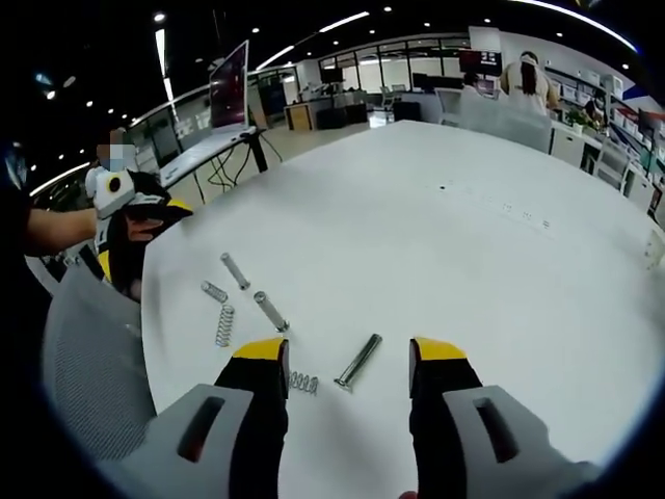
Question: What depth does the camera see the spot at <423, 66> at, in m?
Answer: 3.97 m

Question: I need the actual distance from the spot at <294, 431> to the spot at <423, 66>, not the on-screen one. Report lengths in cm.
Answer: 645 cm

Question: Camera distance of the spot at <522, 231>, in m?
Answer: 0.26 m

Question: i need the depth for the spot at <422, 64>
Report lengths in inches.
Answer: 156 in

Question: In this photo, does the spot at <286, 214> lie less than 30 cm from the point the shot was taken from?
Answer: no

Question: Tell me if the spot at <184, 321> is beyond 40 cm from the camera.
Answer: no

